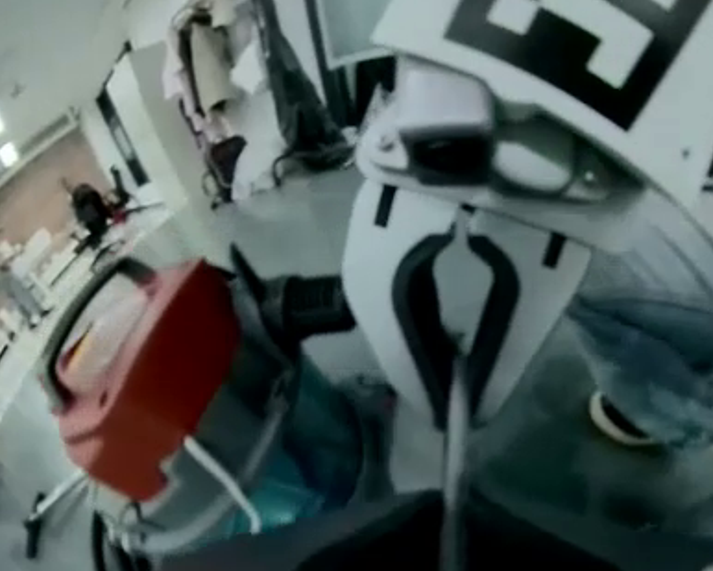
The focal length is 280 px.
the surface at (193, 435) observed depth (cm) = 18.6
